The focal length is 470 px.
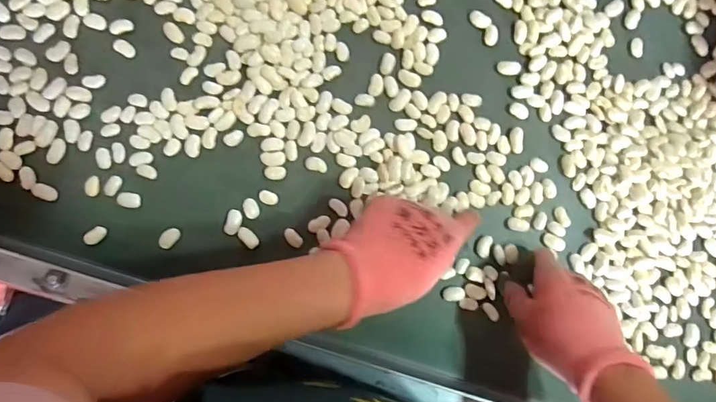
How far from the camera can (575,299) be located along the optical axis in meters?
0.387

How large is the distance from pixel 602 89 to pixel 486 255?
0.209 meters

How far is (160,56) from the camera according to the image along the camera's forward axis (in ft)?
1.486

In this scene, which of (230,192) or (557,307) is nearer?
(557,307)

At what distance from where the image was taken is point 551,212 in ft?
1.572

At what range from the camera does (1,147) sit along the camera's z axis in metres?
0.428

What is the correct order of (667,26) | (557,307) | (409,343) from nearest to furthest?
(557,307) → (409,343) → (667,26)

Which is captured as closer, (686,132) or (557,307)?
(557,307)

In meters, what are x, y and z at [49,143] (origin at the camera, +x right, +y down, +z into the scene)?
(-0.289, -0.054, 0.434)

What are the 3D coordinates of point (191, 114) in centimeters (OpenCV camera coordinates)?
(-16.0, -8.3, 45.0)

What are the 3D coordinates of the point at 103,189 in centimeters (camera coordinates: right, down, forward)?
(-24.0, -1.1, 43.8)

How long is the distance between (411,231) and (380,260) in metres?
0.036

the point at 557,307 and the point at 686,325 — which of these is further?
the point at 686,325

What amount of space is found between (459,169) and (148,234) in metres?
0.306

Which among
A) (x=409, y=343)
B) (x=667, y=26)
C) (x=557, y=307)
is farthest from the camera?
(x=667, y=26)

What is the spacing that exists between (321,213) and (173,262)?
0.484 feet

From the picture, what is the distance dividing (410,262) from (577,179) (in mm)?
228

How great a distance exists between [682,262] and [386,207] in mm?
336

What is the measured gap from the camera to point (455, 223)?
15.40 inches

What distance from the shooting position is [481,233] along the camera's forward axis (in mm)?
471

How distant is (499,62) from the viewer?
48.0cm

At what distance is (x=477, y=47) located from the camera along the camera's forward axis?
478 mm

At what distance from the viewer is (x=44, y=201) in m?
0.428
